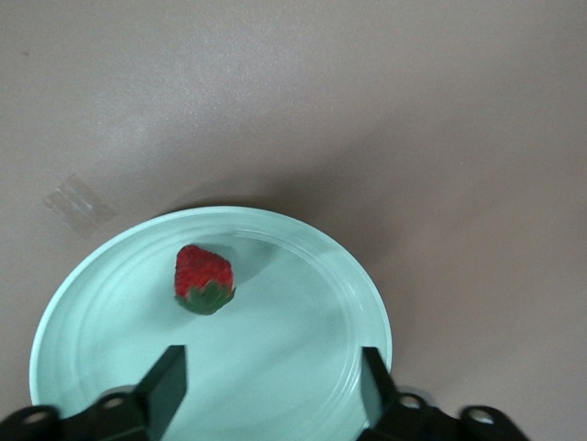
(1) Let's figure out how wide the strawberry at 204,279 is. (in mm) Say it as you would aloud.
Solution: thirty millimetres
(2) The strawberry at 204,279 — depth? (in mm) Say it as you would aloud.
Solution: one hundred eighty millimetres
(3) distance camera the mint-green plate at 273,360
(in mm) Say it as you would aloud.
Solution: two hundred twenty-six millimetres
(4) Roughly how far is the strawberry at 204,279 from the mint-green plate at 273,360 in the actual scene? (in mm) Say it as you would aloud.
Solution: eighty-one millimetres
